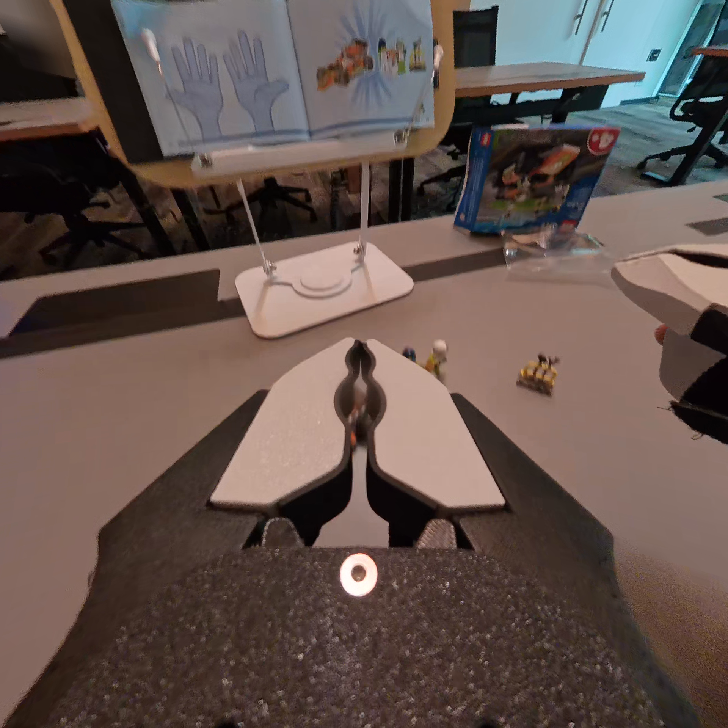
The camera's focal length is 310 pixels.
Report the depth value at the spot at pixel (x=113, y=2). Round it. That's 24 centimeters.
I need to know which of the spot at pixel (x=22, y=263) and the spot at pixel (x=425, y=78) is farther from the camera. It would be the spot at pixel (x=22, y=263).
Give me the depth of the spot at pixel (x=404, y=663). Round it. Its depth is about 4 centimeters.
